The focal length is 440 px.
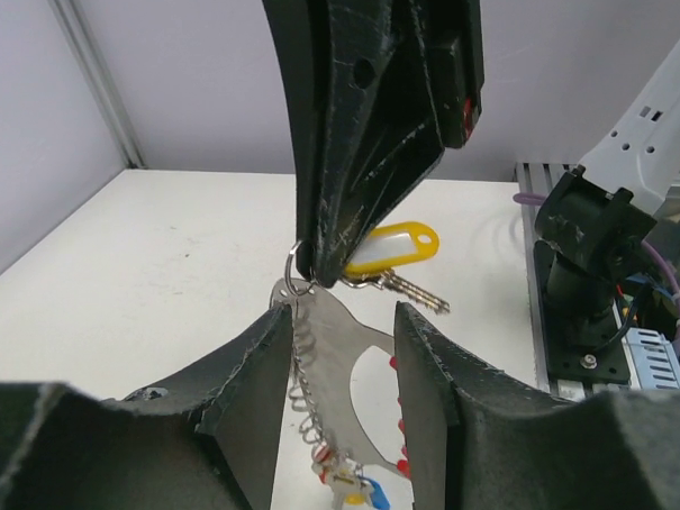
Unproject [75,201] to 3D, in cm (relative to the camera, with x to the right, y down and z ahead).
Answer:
(-45.5, -9.2, 75.8)

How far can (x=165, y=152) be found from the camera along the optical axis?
85.9cm

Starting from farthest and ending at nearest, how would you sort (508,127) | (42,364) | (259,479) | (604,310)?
1. (508,127)
2. (42,364)
3. (604,310)
4. (259,479)

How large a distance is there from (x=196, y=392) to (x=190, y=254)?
0.562 meters

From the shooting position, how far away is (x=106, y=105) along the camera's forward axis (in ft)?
2.627

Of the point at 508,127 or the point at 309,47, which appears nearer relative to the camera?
the point at 309,47

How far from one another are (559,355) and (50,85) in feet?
2.682

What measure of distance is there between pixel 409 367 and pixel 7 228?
74.5cm

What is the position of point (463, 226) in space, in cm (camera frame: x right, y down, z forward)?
(16.6, -3.8, 59.0)

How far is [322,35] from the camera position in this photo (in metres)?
0.146

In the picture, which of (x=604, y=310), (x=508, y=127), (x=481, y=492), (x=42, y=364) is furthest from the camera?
(x=508, y=127)

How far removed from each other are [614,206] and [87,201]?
0.768 m

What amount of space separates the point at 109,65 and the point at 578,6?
0.738 meters

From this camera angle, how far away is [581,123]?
0.642 metres

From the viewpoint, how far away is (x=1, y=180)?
2.092 feet

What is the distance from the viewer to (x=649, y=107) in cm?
34.4

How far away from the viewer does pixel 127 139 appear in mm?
848

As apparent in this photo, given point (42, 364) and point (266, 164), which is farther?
point (266, 164)

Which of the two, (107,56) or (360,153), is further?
(107,56)

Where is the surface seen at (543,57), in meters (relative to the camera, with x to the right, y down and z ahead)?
(0.280, -0.272, 0.600)

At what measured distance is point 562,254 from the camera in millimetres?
416

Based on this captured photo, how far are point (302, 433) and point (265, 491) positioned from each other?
0.297 m

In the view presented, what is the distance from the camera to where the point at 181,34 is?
2.301 feet
